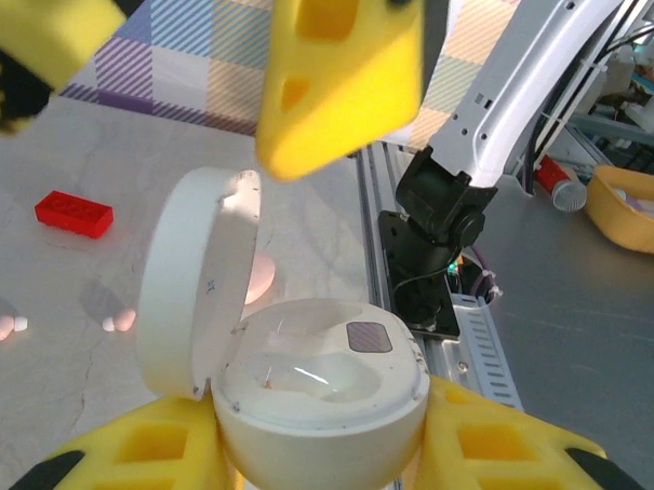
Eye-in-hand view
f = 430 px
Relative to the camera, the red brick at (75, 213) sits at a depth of 421 mm.
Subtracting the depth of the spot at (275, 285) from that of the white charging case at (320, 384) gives -377 mm.
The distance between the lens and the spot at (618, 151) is 1164 mm.
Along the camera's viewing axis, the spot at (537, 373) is 443 mm out.
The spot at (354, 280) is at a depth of 478 mm.
